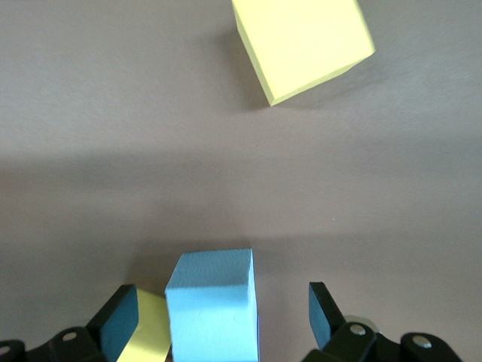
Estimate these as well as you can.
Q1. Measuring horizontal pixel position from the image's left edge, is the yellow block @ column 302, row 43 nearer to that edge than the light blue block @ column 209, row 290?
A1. no

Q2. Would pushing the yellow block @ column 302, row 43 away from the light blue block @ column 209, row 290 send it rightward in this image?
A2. yes

